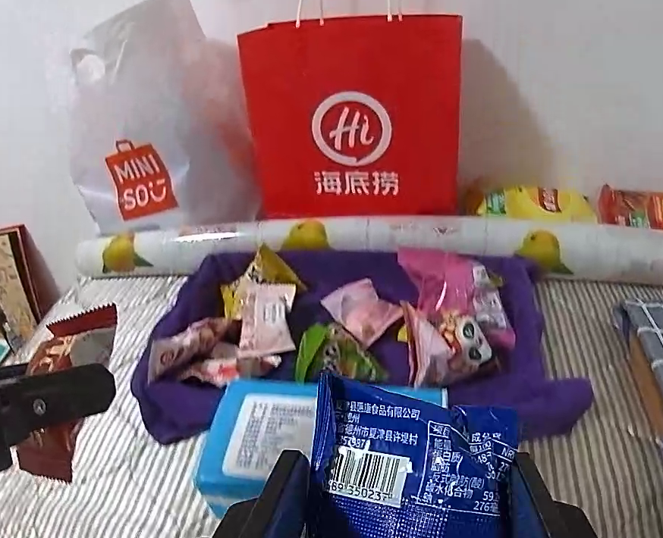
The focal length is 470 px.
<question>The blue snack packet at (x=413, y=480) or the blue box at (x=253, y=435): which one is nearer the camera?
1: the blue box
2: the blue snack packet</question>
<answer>2</answer>
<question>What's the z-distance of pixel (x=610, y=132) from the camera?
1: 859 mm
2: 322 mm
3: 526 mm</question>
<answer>3</answer>
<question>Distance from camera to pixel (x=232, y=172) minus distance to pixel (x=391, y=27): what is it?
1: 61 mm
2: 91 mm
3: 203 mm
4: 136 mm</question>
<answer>4</answer>
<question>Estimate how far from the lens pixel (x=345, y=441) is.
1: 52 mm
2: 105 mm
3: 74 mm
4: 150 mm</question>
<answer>2</answer>
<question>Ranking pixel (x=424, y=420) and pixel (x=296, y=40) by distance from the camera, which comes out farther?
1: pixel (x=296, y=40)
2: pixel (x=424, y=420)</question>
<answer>1</answer>
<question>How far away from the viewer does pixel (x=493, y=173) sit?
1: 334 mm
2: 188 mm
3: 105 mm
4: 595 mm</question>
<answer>4</answer>
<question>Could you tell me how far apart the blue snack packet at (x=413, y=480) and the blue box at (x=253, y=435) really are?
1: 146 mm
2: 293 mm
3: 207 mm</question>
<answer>3</answer>
